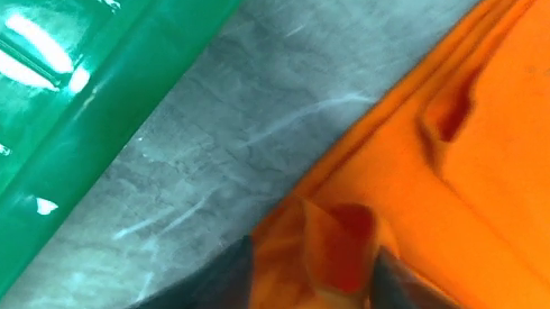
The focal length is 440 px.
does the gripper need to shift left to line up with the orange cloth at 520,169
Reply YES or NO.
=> NO
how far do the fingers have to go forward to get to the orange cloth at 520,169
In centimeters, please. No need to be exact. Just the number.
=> 4
